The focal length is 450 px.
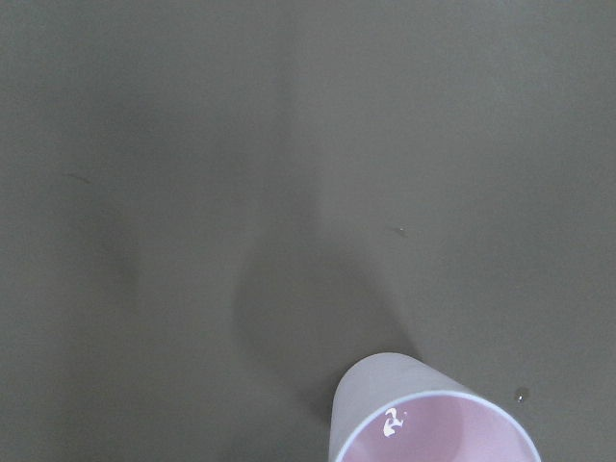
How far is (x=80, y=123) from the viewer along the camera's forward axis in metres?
0.220

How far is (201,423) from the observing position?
22.4cm

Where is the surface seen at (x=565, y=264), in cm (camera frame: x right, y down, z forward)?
(13.3, 1.6, 23.1)

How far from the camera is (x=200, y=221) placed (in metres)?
0.223

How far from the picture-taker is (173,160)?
8.73 inches

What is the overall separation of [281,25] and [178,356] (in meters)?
0.173

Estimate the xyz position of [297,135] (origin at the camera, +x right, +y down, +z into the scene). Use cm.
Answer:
(-0.5, -4.9, 22.4)

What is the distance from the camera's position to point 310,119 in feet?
0.735

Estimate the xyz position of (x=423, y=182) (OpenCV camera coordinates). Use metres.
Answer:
(0.058, -0.026, 0.227)

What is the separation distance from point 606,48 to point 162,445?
0.996ft

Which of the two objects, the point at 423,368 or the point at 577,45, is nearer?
the point at 423,368

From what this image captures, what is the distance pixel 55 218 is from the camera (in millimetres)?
220

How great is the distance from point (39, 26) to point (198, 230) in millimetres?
126

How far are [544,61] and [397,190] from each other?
101 mm

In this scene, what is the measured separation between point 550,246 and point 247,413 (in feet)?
0.577

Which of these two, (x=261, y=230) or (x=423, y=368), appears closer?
(x=423, y=368)

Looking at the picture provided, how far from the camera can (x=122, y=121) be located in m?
0.220

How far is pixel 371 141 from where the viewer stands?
0.225 meters

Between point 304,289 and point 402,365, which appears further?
point 304,289

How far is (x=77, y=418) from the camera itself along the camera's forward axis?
0.221 meters

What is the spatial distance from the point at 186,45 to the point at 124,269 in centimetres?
11.5
